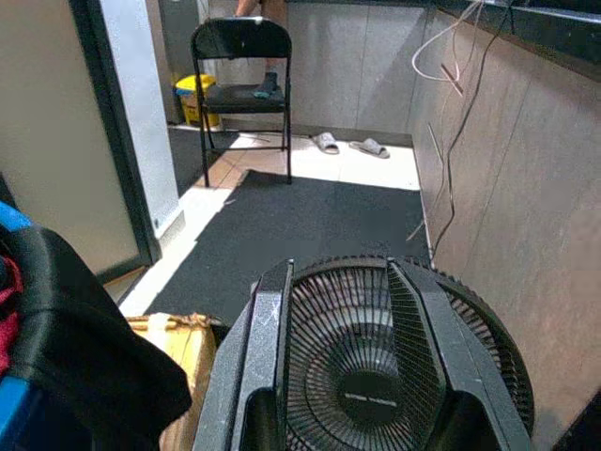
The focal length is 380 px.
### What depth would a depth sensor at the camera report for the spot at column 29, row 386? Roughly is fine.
174mm

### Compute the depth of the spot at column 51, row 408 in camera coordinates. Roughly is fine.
185mm

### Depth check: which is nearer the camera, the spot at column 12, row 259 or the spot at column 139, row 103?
the spot at column 12, row 259

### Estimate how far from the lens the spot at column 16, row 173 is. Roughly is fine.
858mm

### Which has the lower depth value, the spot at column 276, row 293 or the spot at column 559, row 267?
the spot at column 276, row 293

